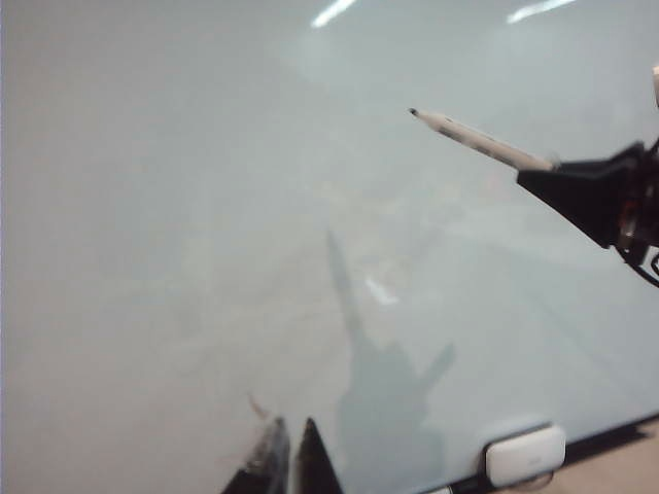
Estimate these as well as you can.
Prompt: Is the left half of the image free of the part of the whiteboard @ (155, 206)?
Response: No

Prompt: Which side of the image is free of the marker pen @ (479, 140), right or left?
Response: Left

